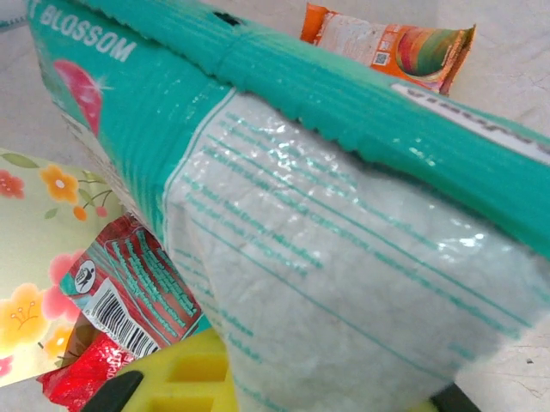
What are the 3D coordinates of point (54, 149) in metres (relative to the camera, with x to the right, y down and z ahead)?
(-0.313, -0.083, 0.484)

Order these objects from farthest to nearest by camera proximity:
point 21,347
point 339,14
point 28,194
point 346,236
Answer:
point 339,14
point 28,194
point 21,347
point 346,236

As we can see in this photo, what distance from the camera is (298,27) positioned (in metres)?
0.379

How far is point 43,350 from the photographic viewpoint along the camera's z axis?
28.9 centimetres

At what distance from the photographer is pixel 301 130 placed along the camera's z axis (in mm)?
57

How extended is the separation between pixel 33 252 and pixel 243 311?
11.37 inches

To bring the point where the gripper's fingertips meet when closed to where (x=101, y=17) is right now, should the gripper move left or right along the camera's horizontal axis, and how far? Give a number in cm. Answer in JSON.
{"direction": "left", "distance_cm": 3.5}

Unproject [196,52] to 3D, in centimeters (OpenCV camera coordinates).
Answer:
(-1.3, -2.8, 6.1)

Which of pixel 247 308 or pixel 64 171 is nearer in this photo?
pixel 247 308

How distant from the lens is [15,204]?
27.3 cm

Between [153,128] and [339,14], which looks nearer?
[153,128]

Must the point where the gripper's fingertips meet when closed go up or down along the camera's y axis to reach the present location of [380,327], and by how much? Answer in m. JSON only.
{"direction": "up", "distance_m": 0.017}

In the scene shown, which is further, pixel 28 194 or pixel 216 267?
pixel 28 194

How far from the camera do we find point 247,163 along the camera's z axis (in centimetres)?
5.6

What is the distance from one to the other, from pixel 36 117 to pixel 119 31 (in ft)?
1.831

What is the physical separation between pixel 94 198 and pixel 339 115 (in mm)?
378

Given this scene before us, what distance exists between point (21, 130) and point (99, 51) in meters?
0.574

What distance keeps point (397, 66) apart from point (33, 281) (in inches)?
14.08

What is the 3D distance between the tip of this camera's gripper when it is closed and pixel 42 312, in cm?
27.2

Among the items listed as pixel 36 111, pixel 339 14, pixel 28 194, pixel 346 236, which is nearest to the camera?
pixel 346 236

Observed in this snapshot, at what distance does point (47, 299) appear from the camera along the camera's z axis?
0.282 metres

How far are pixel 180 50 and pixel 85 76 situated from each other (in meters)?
0.020

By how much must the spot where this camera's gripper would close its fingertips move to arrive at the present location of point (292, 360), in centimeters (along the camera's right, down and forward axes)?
(0.2, -1.1, -4.0)

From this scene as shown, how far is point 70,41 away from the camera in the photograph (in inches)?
2.61

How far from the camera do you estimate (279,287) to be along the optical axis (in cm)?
5.2

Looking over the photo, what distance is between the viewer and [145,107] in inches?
2.45

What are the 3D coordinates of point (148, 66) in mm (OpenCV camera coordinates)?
(-23, -26, 63)
